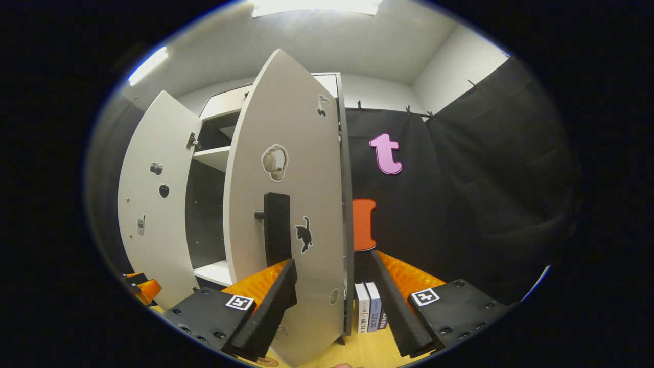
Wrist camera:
Guess how far pixel (211, 150) is from the lens. (in mm) A rough figure will do. Return JSON.
Answer: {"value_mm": 400}
distance from pixel (365, 140) to pixel (390, 197) in mm? A rough figure will do. Return JSON.
Answer: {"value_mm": 373}
Which one's nearer, pixel (376, 95) or pixel (380, 207)? Return JSON.
Answer: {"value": "pixel (380, 207)"}
In this picture, how far from the camera is pixel (403, 141) in mm? A rough figure will do. Return JSON.
Answer: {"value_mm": 850}
